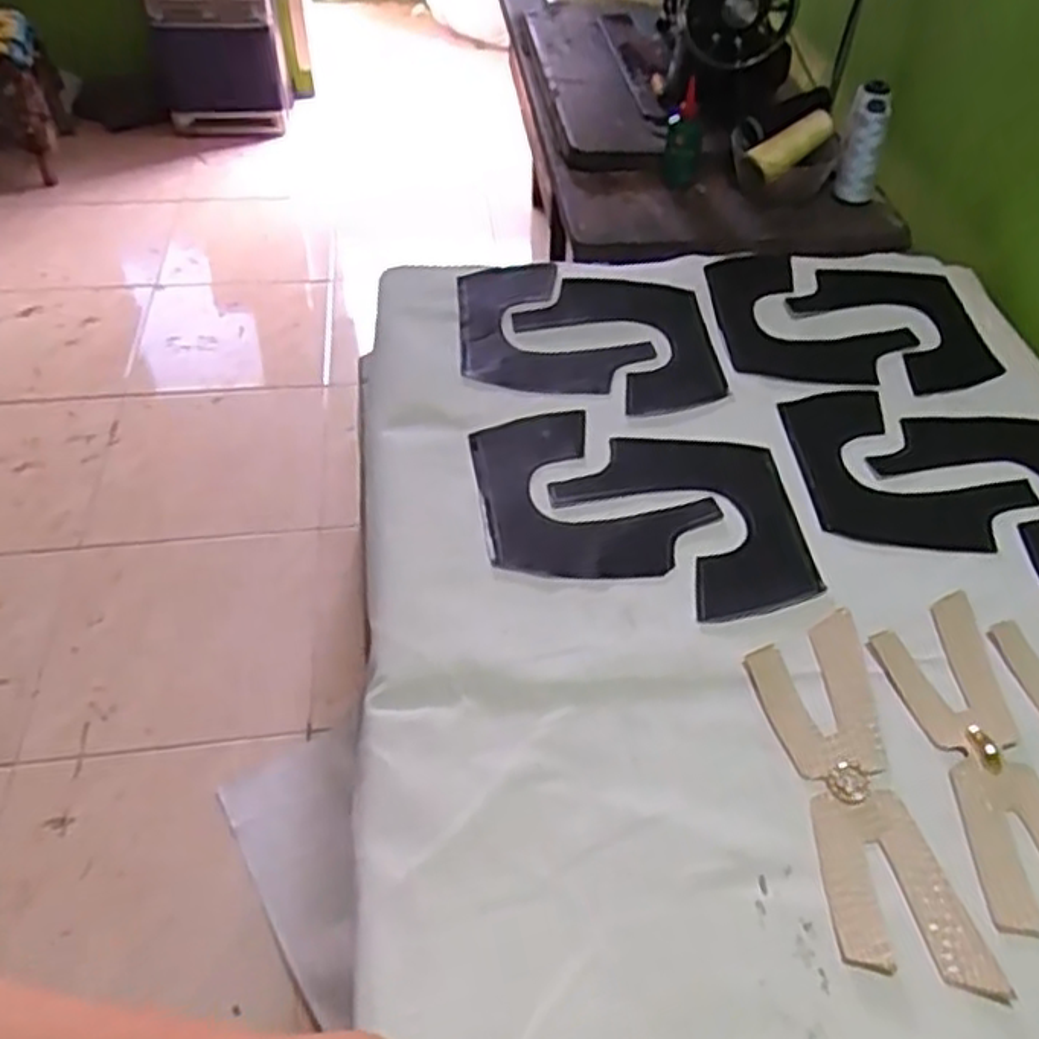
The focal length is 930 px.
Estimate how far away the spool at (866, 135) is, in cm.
105.2
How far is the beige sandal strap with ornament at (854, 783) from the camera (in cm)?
54.9
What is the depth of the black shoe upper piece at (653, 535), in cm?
71.4
